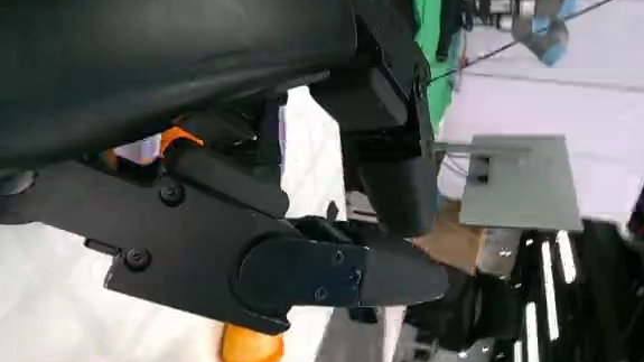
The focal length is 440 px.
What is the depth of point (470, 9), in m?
1.19
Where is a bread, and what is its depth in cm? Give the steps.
Pixel: (252, 350)
Endpoints: (220, 348), (280, 359)
Span in the image = sqrt((280 - 220)^2 + (359 - 348)^2) = 61 px
Actual span: about 5.6 cm
Depth = focal length * actual span / span in the image = 440 * 5.6 / 61 = 40.4 cm
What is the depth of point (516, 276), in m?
5.49
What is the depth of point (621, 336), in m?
3.87
